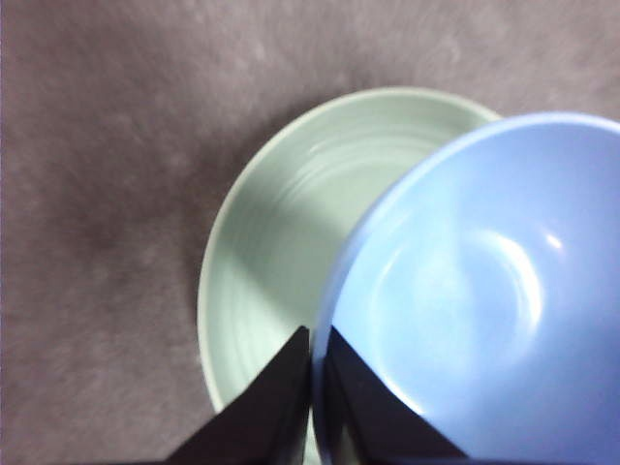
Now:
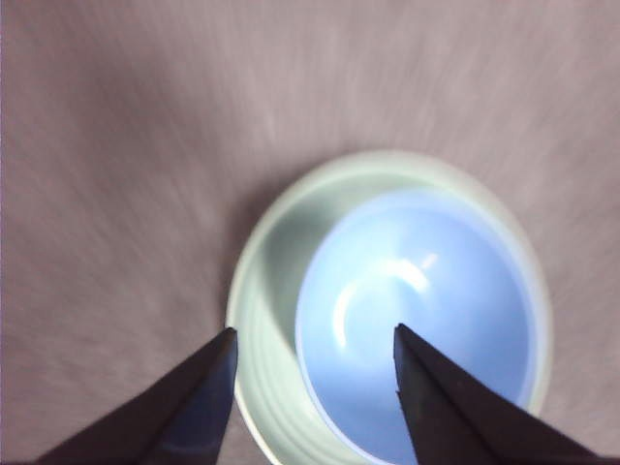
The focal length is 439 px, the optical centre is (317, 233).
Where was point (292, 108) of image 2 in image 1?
[283, 32]
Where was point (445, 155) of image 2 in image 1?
[476, 92]
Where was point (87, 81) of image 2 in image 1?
out of view
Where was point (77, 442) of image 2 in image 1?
on the gripper
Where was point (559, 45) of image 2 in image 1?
out of view
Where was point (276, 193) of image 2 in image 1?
[267, 144]
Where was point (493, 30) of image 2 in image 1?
out of view
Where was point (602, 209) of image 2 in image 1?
out of view
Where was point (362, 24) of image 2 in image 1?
out of view
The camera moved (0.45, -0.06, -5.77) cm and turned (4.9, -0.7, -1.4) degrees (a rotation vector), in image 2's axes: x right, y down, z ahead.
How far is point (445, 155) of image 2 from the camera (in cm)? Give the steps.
Match in image 1: (476, 92)
Lens distortion: small
With the camera's turn undone = (476, 92) rotated by (-4.9, 0.7, 1.4) degrees = (481, 136)
Parallax in x = 481 − 445 = 36 px
Pixels from centre = 481 − 317 = 164 px
Depth = (focal length × move right − pixels from centre × move ahead) / parallax = (439 × 0.45 − 164 × (-5.77)) / 36 = (197.55 − (-946.28)) / 36 = 1143.83 / 36 = 31.8 cm
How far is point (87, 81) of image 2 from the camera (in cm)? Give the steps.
Match in image 1: out of view, so can't triangulate
Depth ≈ 26.4 cm
